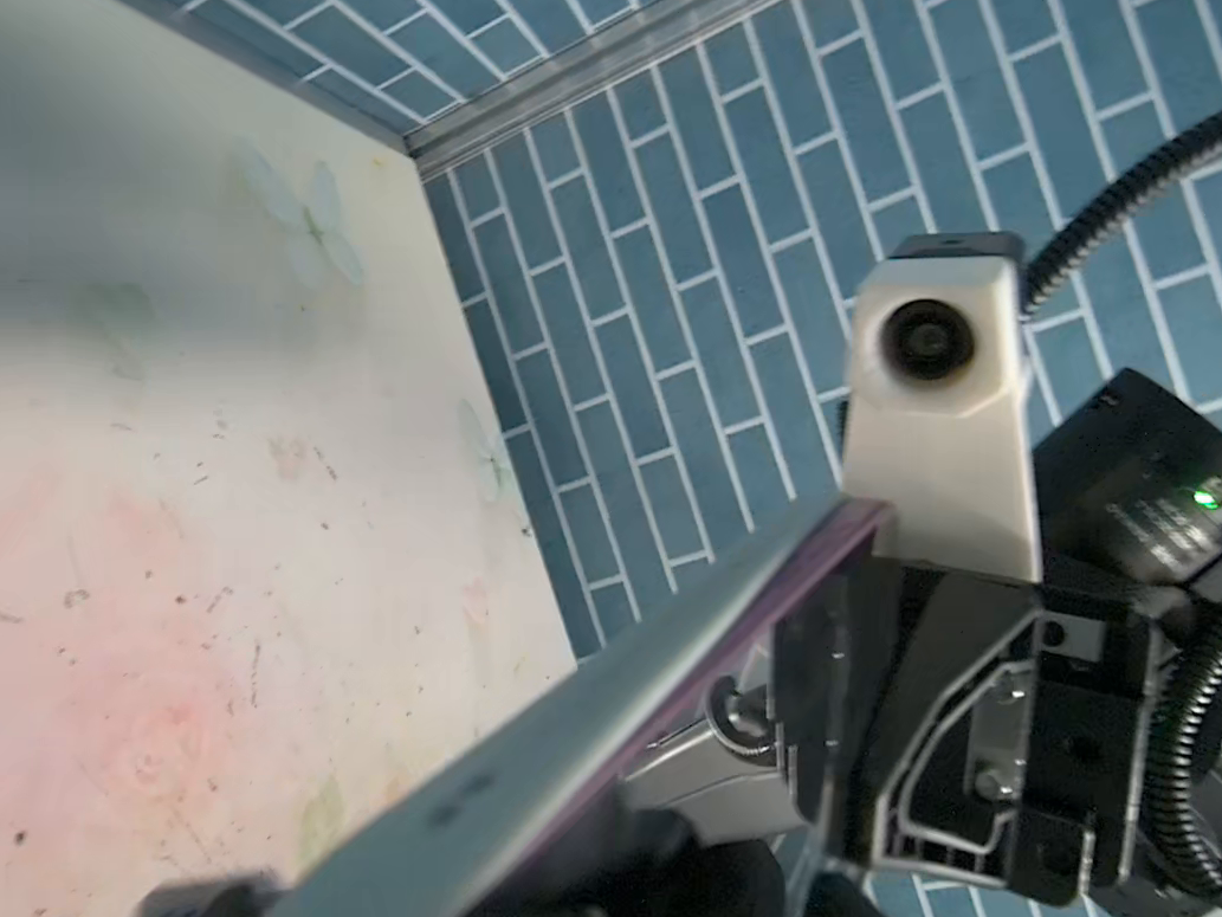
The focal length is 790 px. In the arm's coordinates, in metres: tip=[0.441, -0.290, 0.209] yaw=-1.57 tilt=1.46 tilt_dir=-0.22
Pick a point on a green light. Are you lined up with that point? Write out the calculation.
Green light: at (1204, 496)
Where the gripper would land if lowered vertically: left of the picture
Error right in the picture: about 0.119 m
Error up in the picture: about 0.110 m
Picture right, in the arm's axes = (cos(yaw), sin(yaw)) = (cos(-1.57), sin(-1.57)) = (0.001, -1.000)
Picture up, in the arm's axes = (-sin(yaw), cos(yaw)) = (1.000, 0.001)
Move = error right * picture right + error up * picture up = 0.119 * (0.001, -1.000) + 0.110 * (1.000, 0.001) = (0.110, -0.119) m
Goal = tip + move = (0.441, -0.290) + (0.110, -0.119) = (0.551, -0.409) m
Distance to move = sqrt(0.110^2 + (-0.119)^2) = 0.162 m
Lined up (within 0.02 m)? 0.162 >= 0.02, so no
